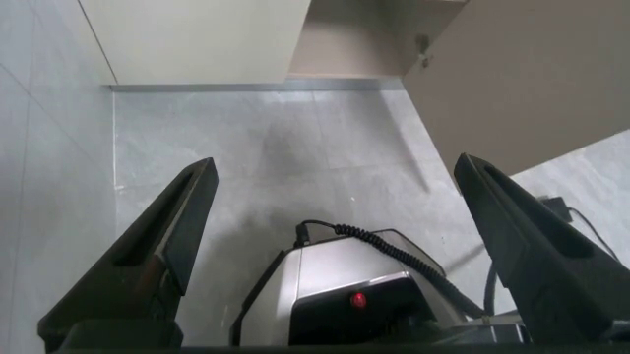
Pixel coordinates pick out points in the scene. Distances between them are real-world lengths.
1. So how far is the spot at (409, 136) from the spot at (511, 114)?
~41.2 cm
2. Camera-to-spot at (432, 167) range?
~105.8 cm
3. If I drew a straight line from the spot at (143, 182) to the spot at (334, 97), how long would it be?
~60.9 cm
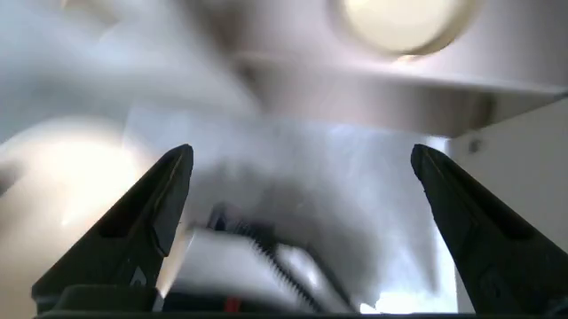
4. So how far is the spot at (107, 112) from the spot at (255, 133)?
~38.0 cm
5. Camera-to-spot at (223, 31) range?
~35.0 cm
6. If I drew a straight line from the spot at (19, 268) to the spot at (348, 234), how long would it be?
~72.0 cm
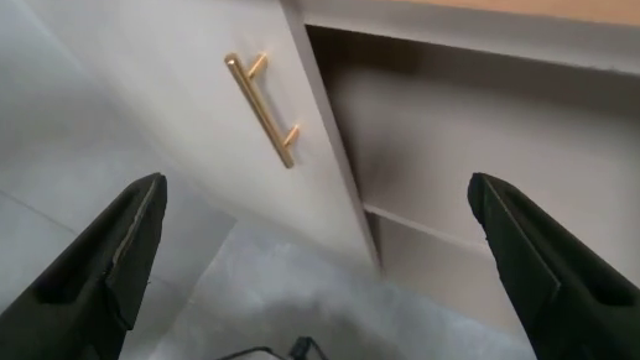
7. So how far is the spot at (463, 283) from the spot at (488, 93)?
~35.6 cm
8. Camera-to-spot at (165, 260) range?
~86.6 cm
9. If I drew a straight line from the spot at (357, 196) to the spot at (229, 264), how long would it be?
~59.8 cm
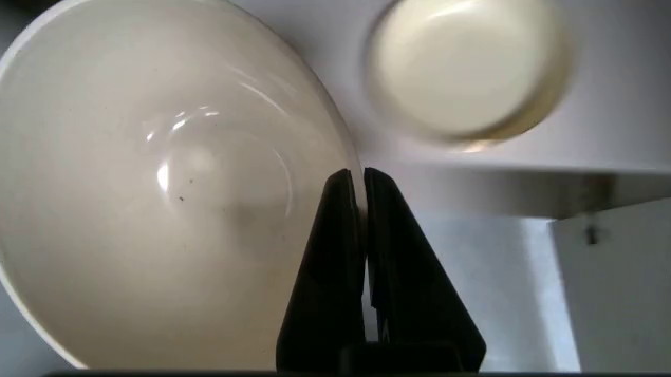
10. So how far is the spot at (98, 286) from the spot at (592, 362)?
~56.3 cm
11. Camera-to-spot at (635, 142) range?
~23.7 cm
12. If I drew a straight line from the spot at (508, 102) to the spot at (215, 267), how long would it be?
~22.8 cm
